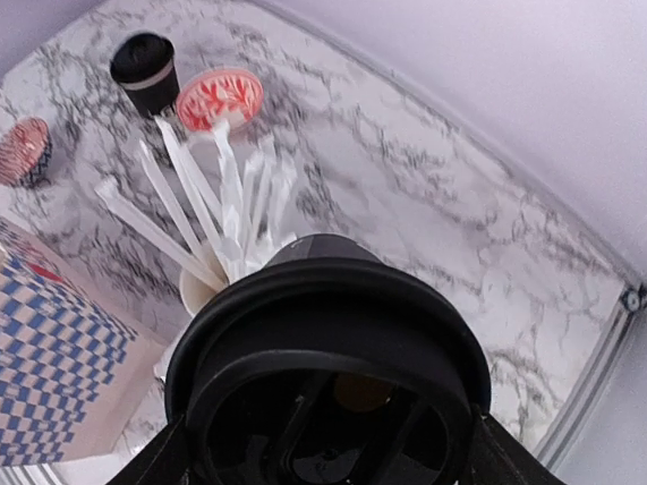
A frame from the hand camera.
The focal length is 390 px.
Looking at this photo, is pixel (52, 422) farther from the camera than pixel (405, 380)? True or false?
true
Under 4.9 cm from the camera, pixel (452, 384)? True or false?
false
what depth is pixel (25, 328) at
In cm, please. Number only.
18.6
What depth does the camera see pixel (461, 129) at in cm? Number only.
53.0
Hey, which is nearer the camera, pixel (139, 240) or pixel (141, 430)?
pixel (141, 430)
